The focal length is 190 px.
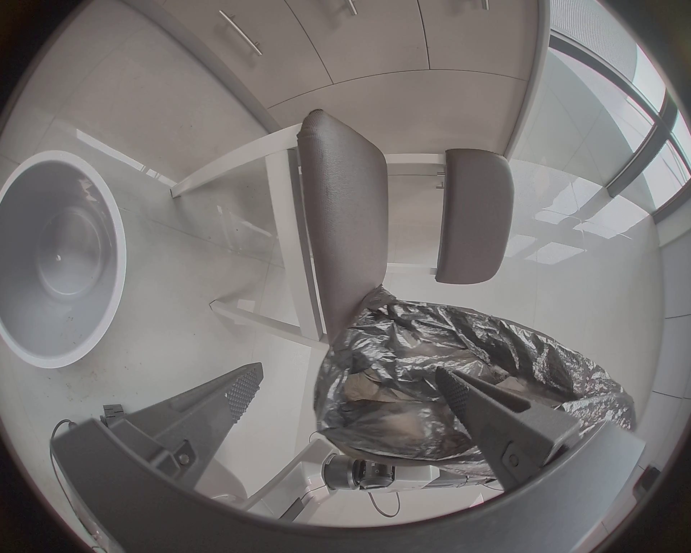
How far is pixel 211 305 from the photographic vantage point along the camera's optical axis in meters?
0.48

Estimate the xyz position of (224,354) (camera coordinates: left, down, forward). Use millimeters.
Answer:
(415, 266, 543)

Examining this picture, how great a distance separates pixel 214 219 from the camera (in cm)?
46.3

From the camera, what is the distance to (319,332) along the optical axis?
1.082 ft

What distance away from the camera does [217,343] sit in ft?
1.70

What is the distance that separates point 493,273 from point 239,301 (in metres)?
0.83

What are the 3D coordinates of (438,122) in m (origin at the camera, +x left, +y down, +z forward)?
(-0.242, -0.403, 0.365)

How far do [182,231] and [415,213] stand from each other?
91.8cm

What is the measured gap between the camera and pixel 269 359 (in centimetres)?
75.3

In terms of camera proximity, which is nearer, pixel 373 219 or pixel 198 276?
pixel 373 219

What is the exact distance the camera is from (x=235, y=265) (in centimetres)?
56.1

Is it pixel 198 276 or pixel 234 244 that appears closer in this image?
pixel 198 276

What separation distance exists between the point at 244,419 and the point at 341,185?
95.7 centimetres

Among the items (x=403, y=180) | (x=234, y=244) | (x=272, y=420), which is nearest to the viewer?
(x=234, y=244)

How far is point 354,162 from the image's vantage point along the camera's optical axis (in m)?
0.22

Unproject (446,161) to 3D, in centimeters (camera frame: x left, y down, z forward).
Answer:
(-26.8, -30.9, 41.0)

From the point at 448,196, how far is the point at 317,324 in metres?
0.46

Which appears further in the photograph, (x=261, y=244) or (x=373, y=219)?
(x=261, y=244)

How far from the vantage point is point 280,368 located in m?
0.83

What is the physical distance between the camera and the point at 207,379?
1.552ft

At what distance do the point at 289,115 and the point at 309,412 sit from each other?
4.792ft

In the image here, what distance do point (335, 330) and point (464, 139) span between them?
588mm

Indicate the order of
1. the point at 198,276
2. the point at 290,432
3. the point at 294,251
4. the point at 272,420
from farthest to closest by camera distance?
the point at 290,432
the point at 272,420
the point at 198,276
the point at 294,251
